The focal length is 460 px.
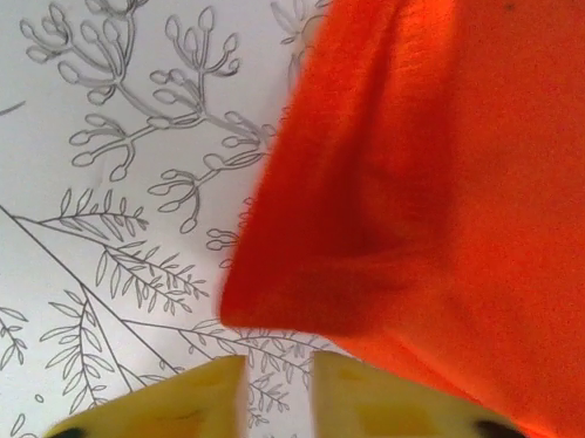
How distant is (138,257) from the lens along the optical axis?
0.126 m

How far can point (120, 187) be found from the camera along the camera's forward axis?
12.0 centimetres

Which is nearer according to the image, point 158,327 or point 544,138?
point 158,327

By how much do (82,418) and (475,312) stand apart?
14.2 cm

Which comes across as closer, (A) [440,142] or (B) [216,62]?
(B) [216,62]

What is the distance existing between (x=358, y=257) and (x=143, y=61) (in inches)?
3.40

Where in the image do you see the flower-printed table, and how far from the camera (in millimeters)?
[68,104], 111 millimeters

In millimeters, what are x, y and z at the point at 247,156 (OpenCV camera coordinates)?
(-13, -18, 130)

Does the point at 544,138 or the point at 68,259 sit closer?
the point at 68,259

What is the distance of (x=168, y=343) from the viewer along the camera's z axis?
0.439 feet

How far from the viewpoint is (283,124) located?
0.132m

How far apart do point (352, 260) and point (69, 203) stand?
0.085 metres

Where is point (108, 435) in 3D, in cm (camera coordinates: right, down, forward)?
(-2.6, 3.0, 6.2)

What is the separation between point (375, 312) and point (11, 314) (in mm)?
107

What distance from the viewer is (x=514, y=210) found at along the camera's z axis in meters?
0.167

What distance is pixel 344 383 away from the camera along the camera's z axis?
3.04 inches

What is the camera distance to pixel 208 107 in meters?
0.123

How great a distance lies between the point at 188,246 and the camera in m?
0.130
